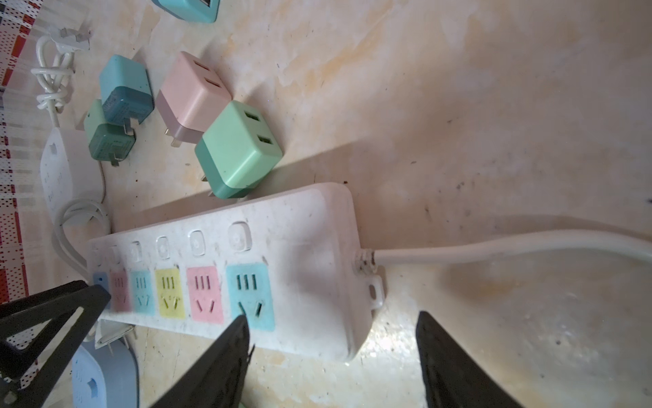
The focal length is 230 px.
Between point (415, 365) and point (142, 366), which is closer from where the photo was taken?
point (415, 365)

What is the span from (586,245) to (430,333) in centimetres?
6.8

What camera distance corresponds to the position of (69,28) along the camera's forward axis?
0.273m

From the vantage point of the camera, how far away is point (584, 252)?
8.7 centimetres

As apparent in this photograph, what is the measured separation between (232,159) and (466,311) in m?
0.144

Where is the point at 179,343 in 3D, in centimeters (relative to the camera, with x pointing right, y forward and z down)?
(-14.7, 22.2, 13.2)

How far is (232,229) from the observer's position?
131 mm

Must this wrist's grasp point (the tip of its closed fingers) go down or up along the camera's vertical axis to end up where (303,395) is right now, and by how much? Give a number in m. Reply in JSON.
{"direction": "down", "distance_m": 0.074}

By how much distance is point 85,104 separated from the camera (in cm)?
30.3

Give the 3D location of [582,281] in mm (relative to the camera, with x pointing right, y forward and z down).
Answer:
(97, 87, 30)

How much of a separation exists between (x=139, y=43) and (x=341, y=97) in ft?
0.796

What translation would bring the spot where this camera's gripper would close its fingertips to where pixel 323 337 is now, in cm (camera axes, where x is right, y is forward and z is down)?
(-0.2, 1.2, 1.0)

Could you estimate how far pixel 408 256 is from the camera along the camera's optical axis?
113 millimetres

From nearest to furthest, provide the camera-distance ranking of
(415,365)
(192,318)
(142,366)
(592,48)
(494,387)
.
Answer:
1. (494,387)
2. (592,48)
3. (415,365)
4. (192,318)
5. (142,366)

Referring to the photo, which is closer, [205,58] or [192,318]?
[192,318]

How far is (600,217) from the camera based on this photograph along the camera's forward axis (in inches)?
3.31

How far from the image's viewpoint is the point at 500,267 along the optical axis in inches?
3.91

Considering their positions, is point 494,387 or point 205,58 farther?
point 205,58

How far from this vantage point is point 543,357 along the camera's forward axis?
94mm

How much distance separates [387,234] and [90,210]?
360 millimetres

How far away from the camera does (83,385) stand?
263 millimetres

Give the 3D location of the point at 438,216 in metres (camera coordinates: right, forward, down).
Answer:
(0.052, 0.109, 0.008)

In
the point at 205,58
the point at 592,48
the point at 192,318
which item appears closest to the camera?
the point at 592,48

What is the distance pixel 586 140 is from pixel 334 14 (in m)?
0.129

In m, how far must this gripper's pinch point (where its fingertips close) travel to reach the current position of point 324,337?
0.015

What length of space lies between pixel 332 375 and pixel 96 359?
0.928ft

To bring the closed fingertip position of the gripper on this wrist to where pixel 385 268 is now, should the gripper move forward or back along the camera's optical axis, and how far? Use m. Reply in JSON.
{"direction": "forward", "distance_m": 0.028}
